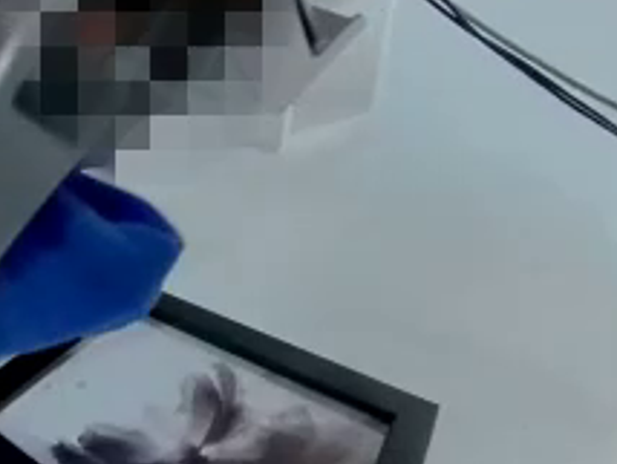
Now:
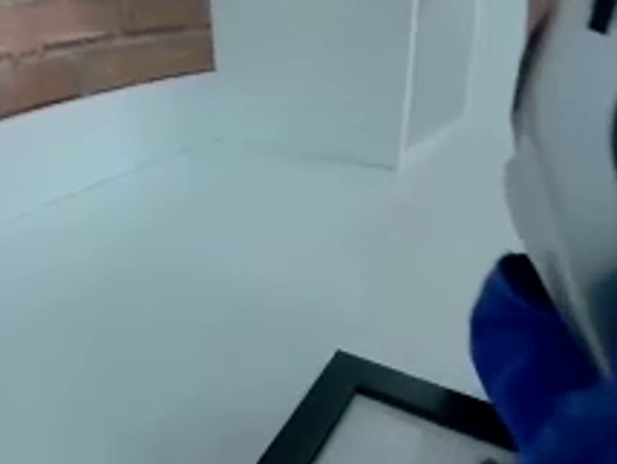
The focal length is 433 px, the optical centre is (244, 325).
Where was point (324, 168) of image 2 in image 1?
[211, 145]
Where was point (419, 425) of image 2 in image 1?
[172, 334]
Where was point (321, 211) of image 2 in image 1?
[187, 179]
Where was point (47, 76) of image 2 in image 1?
out of view
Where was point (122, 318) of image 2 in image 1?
out of view
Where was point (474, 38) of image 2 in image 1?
[386, 37]
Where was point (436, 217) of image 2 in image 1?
[290, 189]
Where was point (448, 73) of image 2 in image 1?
[360, 69]
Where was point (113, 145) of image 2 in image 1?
hidden
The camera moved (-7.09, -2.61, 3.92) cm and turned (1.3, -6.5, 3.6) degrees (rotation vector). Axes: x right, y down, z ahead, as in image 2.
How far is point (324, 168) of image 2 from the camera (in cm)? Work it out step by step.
Same point in image 1: (211, 145)
Lens distortion: too large to triangulate
Estimated depth ~ 39.0 cm
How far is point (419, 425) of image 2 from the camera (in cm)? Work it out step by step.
Same point in image 1: (172, 334)
Lens distortion: too large to triangulate
Estimated depth ~ 14.5 cm
